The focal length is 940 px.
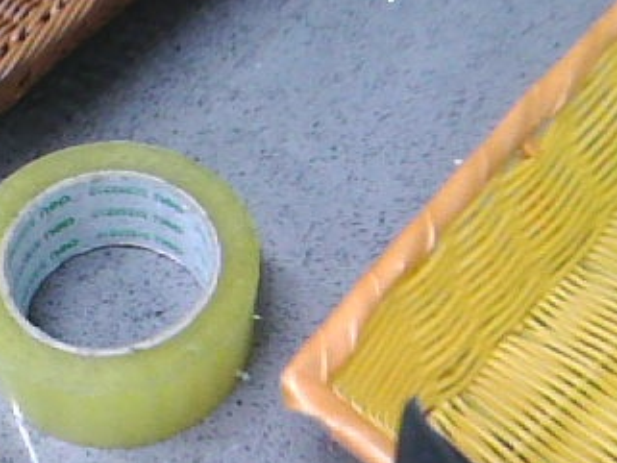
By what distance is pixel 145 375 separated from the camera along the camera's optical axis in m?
0.31

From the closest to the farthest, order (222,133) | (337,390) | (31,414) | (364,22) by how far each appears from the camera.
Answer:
(337,390) → (31,414) → (222,133) → (364,22)

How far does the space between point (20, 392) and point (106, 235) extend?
0.09 m

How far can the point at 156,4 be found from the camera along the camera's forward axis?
48.5 cm

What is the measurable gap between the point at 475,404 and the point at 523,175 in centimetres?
8.8

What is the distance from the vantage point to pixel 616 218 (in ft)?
1.38

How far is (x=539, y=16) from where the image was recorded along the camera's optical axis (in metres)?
0.50

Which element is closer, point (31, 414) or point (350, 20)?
point (31, 414)

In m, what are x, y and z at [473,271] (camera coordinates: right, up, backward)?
(0.059, -0.015, -0.355)

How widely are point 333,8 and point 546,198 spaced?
0.553 ft

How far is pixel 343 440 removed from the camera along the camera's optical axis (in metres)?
0.28

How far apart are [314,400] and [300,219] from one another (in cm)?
13.9

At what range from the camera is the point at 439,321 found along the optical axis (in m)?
0.34

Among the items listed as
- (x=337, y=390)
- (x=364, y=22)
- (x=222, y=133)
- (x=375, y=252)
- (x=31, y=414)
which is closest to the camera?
(x=337, y=390)

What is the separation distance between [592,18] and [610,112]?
0.11 m

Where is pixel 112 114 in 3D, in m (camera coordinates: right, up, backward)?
(-0.092, 0.056, -0.442)

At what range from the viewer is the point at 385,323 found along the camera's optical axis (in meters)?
0.32

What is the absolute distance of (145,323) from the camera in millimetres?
380

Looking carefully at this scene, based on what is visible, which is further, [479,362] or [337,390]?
[479,362]

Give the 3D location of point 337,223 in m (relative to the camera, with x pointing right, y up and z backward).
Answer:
(0.012, 0.003, -0.416)

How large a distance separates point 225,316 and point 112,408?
0.05 metres

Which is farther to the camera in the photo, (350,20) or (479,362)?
(350,20)

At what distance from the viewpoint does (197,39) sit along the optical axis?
0.47 m
